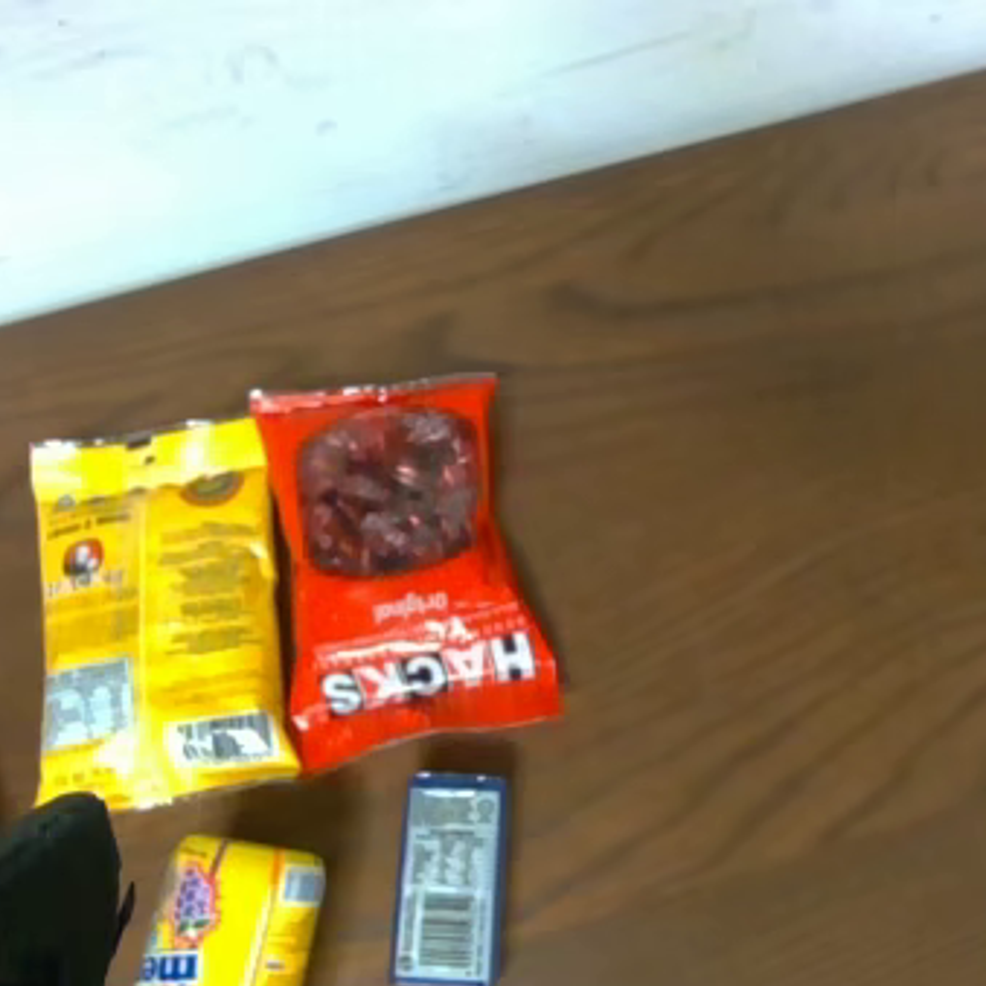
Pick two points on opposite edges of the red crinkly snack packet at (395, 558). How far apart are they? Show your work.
Real span ≈ 15.5 cm
Endpoints: (360, 387), (432, 731)
Apparent span = sqrt((432 - 360)^2 + (731 - 387)^2) = 351 px
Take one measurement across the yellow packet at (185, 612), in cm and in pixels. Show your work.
Real span ≈ 9.7 cm
Endpoints: (43, 628), (272, 603)
Apparent span = sqrt((272 - 43)^2 + (628 - 603)^2) = 230 px
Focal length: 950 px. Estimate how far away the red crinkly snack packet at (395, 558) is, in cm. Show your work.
Distance from the camera = focal length * real span / apparent span = 950 * 15.5 / 351 = 42.0 cm
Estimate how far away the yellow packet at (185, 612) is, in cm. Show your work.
Distance from the camera = focal length * real span / apparent span = 950 * 9.7 / 230 = 40.1 cm
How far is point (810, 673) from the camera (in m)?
0.399
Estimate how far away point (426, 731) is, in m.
0.384
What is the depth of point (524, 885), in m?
0.376
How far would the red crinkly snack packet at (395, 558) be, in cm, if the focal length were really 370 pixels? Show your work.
Distance from the camera = focal length * real span / apparent span = 370 * 15.5 / 351 = 16.3 cm
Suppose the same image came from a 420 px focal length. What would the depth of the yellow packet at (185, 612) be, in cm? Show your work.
Distance from the camera = focal length * real span / apparent span = 420 * 9.7 / 230 = 17.7 cm
